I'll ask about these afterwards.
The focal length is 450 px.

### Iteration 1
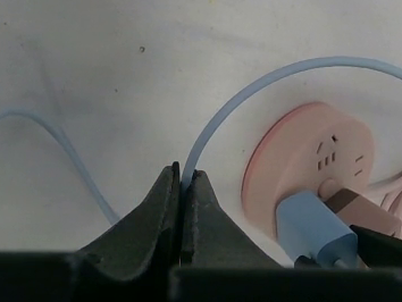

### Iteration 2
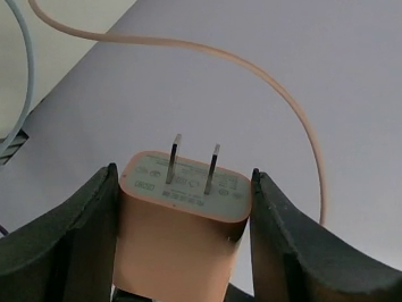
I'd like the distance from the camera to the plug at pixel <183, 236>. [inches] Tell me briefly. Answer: Depth: 5.4 in.
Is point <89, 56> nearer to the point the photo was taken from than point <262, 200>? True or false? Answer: false
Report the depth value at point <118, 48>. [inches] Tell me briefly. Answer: 30.5 in, roughly.
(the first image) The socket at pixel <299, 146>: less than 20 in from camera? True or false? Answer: true
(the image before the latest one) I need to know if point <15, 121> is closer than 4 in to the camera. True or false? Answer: false
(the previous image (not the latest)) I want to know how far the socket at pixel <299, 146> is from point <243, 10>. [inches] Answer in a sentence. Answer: It's about 3.5 in.
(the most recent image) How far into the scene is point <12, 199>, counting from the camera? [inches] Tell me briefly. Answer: Maybe 32.4 in.
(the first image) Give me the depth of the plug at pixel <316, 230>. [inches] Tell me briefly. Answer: About 9.7 in.
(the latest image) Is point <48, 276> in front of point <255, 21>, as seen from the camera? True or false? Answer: true
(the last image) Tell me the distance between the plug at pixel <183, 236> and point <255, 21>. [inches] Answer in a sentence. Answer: I get 26.5 in.
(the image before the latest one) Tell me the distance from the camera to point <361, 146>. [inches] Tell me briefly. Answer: Somewhere near 11.8 in.
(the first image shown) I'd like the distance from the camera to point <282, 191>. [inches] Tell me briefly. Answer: About 10.6 in.
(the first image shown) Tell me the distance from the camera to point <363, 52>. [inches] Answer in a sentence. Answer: It's about 12.0 in away.
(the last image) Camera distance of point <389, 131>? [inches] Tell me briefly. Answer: Roughly 29.8 in.
